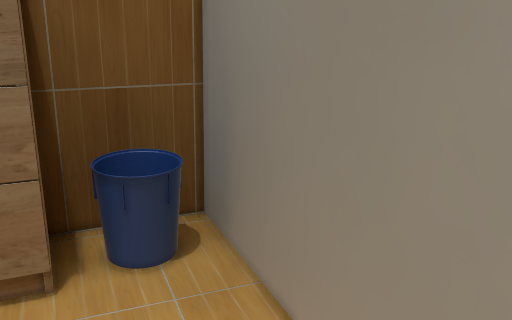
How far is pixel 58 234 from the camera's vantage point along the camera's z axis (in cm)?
146.6

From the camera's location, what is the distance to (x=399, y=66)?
0.69m

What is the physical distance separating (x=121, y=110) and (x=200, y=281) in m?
0.56

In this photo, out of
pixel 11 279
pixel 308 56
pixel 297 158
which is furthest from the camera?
pixel 11 279

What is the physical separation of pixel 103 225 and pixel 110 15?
57.9cm

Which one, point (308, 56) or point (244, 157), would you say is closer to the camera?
point (308, 56)

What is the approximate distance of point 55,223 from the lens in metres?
1.45

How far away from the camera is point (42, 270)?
3.715ft

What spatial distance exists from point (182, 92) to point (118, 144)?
25.0 cm

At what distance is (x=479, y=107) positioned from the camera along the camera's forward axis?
0.57 meters

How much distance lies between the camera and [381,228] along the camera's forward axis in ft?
2.52

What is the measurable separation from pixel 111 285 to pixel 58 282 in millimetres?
136

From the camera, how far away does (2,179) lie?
1.04 metres

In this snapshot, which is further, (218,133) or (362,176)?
(218,133)

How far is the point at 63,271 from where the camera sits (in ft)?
4.18

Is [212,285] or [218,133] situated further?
[218,133]

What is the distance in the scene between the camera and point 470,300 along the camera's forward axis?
24.32 inches

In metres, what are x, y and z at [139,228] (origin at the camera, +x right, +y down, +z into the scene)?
(-0.301, 0.177, 1.250)

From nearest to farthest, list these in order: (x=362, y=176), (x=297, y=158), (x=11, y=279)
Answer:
(x=362, y=176) < (x=297, y=158) < (x=11, y=279)

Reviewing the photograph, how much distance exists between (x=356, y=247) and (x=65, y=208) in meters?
0.97

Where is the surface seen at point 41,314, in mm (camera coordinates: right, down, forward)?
(-487, 351, 1100)

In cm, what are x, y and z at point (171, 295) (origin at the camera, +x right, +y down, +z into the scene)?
(-20.6, 33.1, 118.2)

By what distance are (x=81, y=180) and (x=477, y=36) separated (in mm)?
1196
